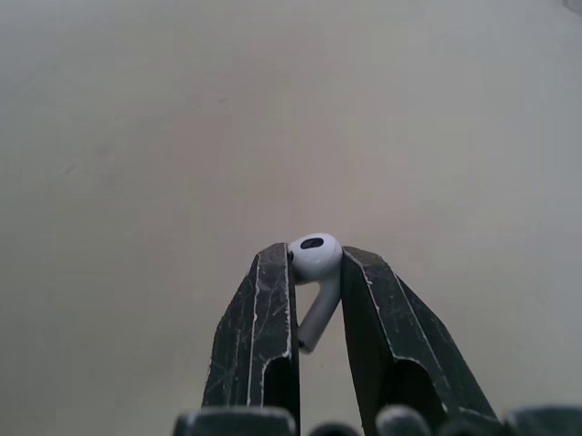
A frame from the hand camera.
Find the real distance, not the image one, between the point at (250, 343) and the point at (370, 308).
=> About 2.4cm
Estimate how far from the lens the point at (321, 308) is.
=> About 9.3cm
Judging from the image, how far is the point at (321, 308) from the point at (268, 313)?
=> About 3.1cm
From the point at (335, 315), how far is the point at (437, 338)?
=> About 3.9cm
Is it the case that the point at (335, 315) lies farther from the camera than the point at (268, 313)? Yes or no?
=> Yes
